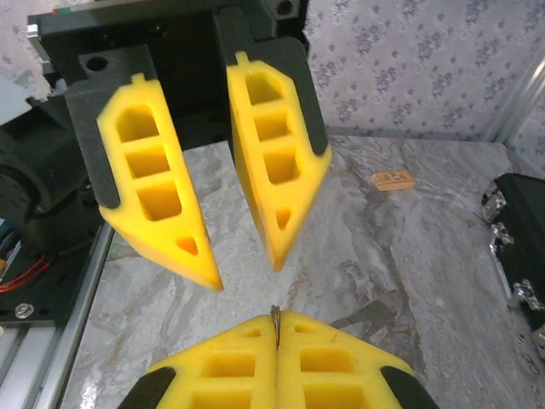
How far is the black case at (521, 213) from me, looking through this camera?
1: 822 mm
2: 403 mm
2

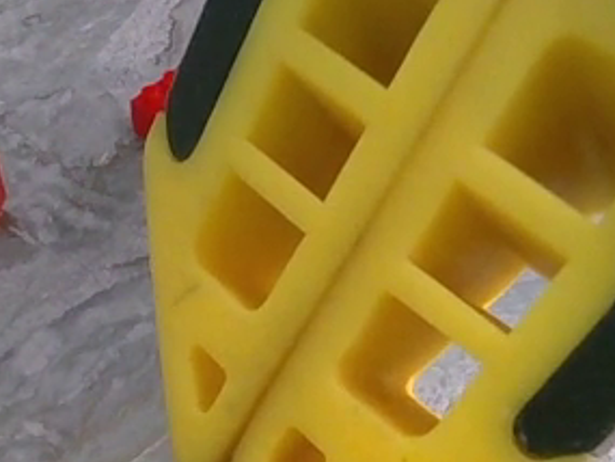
How far is pixel (454, 281) from me, looking through this camera?
1: 253 mm
2: 458 mm
3: 77 mm
4: 140 mm
3

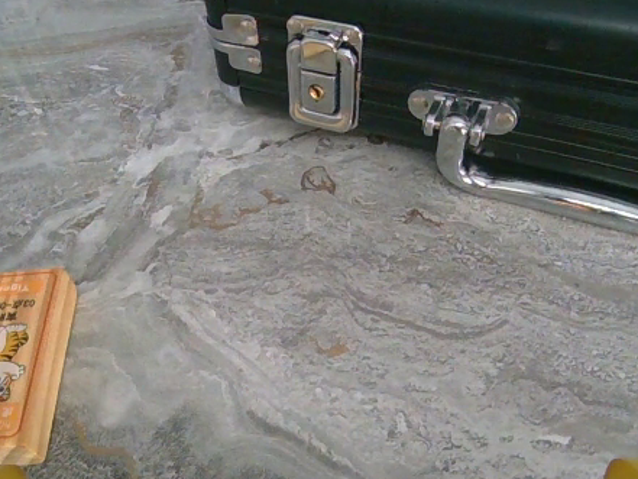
How far is pixel (599, 9) from me, looking through this camera?
1: 729 mm
2: 1526 mm
3: 166 mm
4: 348 mm
3

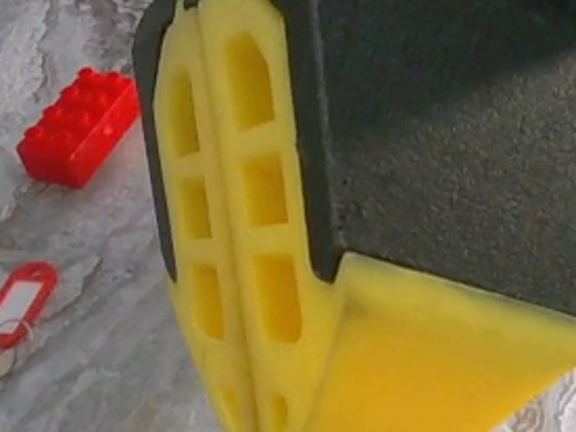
How far is the red key at (15, 305) from me, looking through this camera?
1: 348 mm
2: 169 mm
1

